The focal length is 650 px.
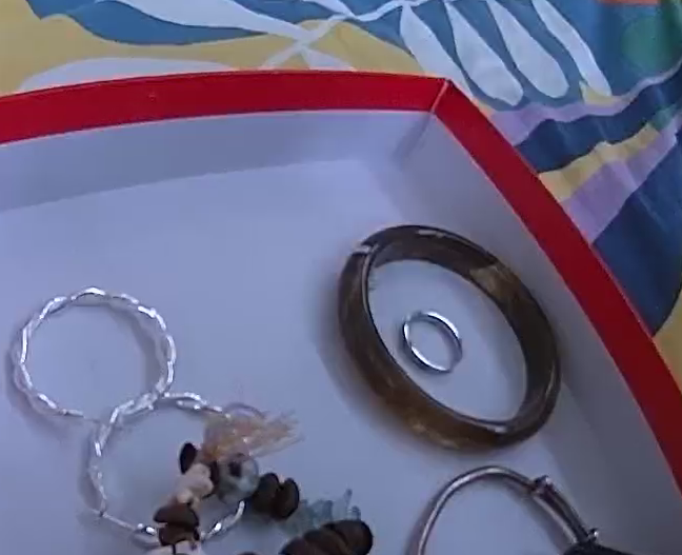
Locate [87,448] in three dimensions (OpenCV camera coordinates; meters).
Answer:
(-0.056, 0.037, 0.133)

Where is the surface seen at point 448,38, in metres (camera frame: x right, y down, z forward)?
(0.066, -0.137, 0.349)

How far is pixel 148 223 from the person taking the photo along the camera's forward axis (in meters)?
0.181

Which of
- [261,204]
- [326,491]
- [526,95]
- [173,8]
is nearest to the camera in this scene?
[326,491]

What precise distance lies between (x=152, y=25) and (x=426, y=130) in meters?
0.117

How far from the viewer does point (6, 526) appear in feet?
0.375

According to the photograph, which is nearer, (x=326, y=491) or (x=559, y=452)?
(x=326, y=491)

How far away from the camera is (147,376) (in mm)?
151

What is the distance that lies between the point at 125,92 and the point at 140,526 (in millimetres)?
113

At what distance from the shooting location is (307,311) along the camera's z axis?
0.601 ft

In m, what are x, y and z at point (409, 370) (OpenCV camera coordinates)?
(0.020, 0.026, 0.186)

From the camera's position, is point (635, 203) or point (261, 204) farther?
point (635, 203)

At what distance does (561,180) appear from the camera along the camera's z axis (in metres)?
0.286

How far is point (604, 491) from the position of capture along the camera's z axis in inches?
7.26

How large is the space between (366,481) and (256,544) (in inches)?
1.38

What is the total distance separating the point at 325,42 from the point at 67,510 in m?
0.237

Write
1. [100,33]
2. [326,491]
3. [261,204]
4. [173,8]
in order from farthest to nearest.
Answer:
1. [173,8]
2. [100,33]
3. [261,204]
4. [326,491]

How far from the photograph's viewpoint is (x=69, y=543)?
0.385ft

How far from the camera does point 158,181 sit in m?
0.192

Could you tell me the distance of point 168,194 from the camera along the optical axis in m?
0.191

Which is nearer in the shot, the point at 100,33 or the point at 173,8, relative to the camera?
the point at 100,33

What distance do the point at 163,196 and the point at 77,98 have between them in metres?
0.043

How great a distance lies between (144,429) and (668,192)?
287mm
